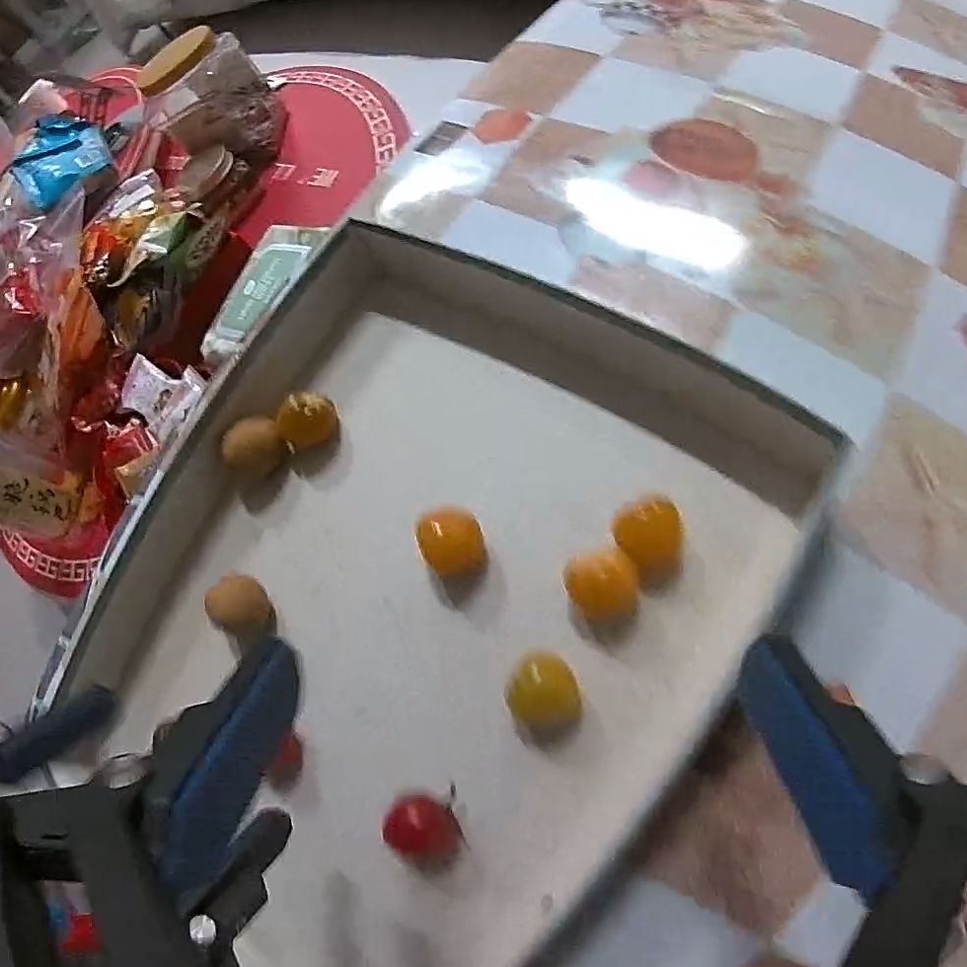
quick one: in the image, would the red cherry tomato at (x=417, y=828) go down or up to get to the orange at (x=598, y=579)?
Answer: up
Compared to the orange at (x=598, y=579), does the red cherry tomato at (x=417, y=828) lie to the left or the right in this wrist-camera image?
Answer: left
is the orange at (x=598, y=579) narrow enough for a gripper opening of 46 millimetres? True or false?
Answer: true
